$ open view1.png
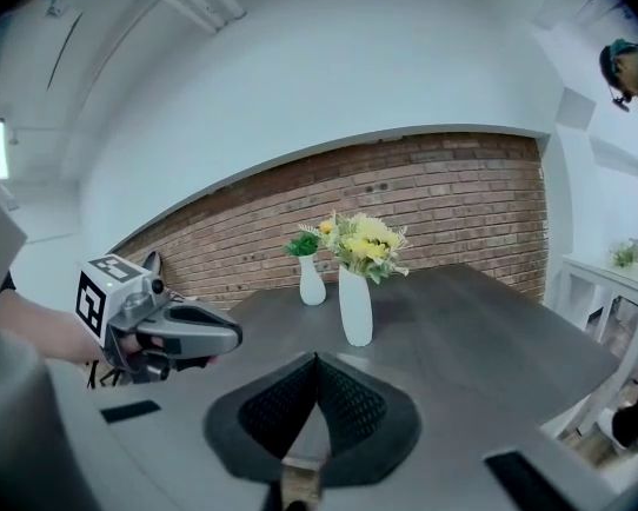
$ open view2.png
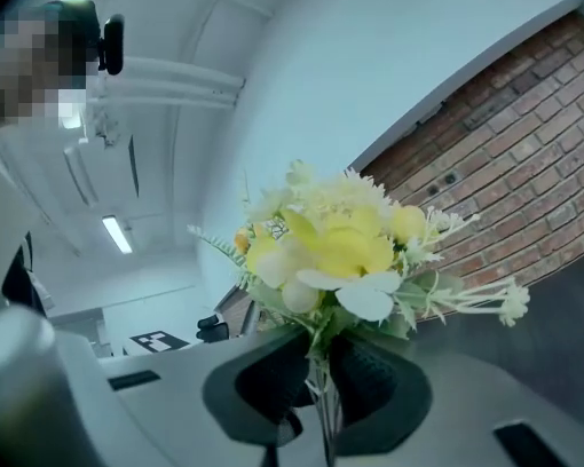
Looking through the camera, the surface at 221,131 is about 1.681 metres away.
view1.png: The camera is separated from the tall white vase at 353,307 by 0.391 metres.
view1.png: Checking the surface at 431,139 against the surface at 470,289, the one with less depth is the surface at 470,289.
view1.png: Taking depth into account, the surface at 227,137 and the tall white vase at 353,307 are 1.045 metres apart.
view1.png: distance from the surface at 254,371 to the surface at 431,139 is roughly 1.187 metres
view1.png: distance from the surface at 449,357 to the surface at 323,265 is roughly 0.735 metres
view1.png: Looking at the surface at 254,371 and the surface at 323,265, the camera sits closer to the surface at 254,371.
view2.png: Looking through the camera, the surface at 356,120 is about 0.544 metres away.
